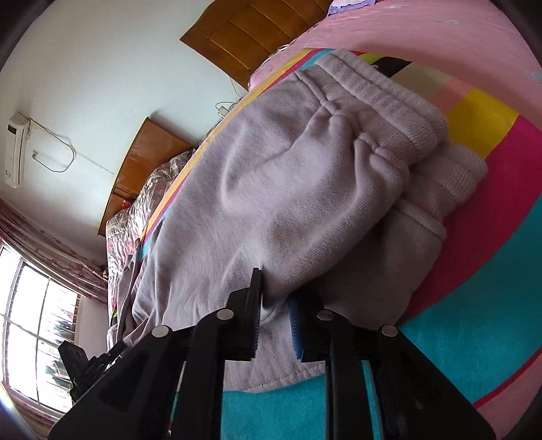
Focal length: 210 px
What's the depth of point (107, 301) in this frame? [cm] 173.5
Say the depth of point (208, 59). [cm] 102.4
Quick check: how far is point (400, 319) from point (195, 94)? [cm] 166.4
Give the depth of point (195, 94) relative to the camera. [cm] 125.8
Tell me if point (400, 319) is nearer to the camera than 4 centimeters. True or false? false
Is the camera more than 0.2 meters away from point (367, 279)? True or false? false
